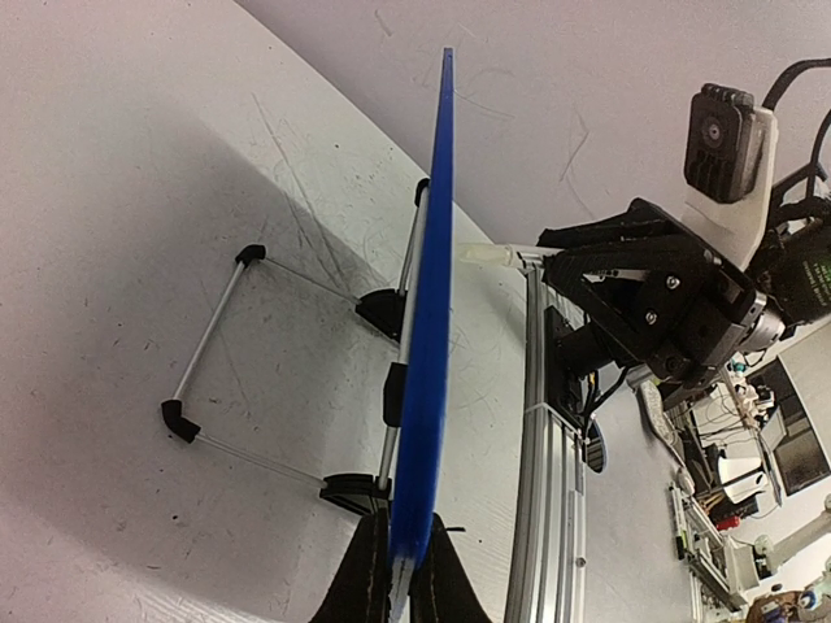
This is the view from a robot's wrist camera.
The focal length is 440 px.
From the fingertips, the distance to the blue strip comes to 4.7 centimeters.
